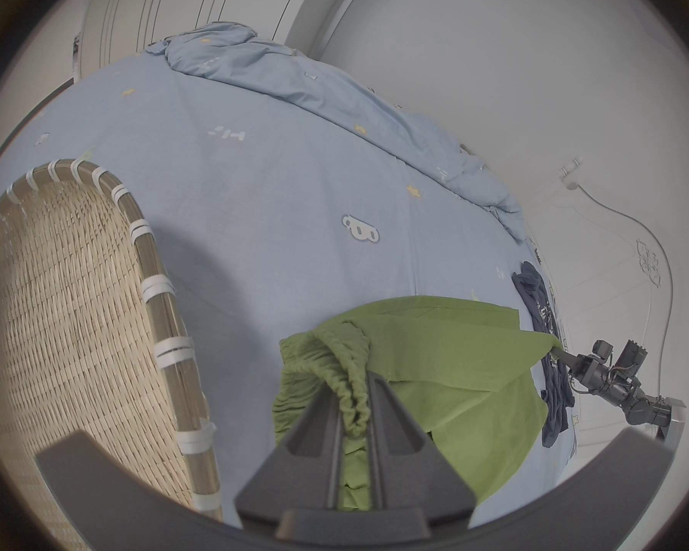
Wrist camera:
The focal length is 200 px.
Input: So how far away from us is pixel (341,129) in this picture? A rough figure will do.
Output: Relative to the camera, pixel (341,129) sits at a depth of 35 centimeters.
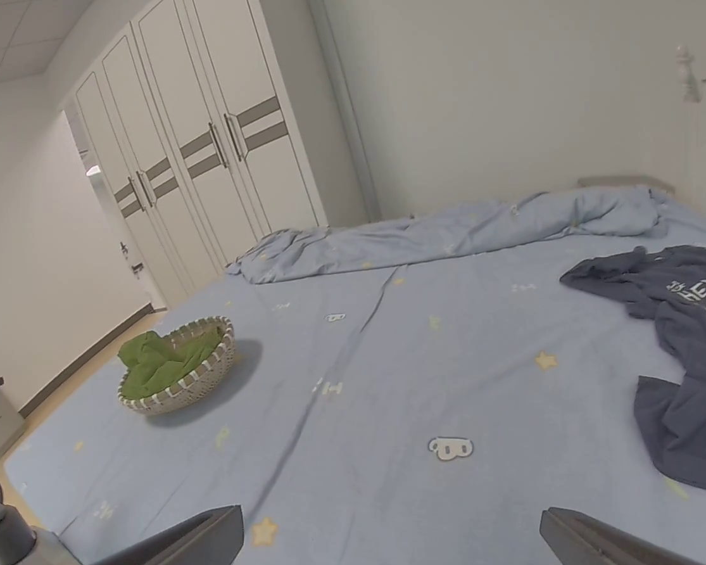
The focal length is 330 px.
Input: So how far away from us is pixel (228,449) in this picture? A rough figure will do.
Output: Relative to the camera, pixel (228,449) sits at a depth of 43 centimeters.
